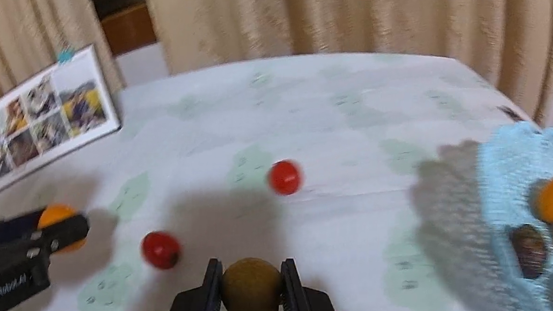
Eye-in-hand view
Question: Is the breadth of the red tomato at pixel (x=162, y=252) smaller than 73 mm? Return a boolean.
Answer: True

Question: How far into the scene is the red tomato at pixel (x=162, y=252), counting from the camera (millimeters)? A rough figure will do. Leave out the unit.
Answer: 185

